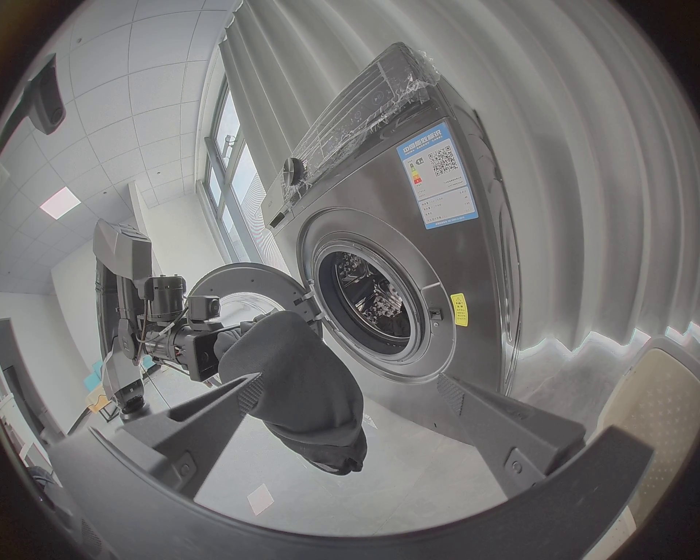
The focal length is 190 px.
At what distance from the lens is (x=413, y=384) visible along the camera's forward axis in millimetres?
410

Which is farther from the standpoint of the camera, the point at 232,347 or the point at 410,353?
the point at 410,353

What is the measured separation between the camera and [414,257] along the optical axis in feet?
0.872

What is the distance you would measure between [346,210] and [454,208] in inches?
7.12

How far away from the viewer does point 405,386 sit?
17.49 inches

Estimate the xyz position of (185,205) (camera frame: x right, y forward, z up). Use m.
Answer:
(-3.286, 2.856, 1.488)

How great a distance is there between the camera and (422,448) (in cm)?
42.7

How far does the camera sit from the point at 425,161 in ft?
0.610

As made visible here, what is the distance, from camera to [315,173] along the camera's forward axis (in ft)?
0.999

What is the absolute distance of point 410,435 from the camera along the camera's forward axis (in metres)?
0.486

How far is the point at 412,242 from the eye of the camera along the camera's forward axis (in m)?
0.253

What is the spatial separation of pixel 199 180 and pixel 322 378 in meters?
4.446

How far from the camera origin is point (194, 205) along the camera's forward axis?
9.758ft

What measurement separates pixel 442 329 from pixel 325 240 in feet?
0.977

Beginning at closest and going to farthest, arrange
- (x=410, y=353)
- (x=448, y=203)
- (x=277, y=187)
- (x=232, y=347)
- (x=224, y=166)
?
(x=232, y=347) < (x=448, y=203) < (x=410, y=353) < (x=277, y=187) < (x=224, y=166)

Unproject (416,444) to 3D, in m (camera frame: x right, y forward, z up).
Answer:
(0.203, 0.446, -0.506)

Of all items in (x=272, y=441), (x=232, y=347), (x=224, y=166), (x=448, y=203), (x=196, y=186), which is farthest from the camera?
(x=196, y=186)

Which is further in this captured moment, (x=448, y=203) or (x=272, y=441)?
(x=272, y=441)

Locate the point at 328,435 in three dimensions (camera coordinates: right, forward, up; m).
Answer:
(-0.021, 0.147, -0.148)

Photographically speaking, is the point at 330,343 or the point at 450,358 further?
the point at 330,343

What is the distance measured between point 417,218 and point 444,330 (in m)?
0.185

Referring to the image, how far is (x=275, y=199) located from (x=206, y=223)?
3.897 m

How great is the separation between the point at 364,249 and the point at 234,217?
280.5 cm
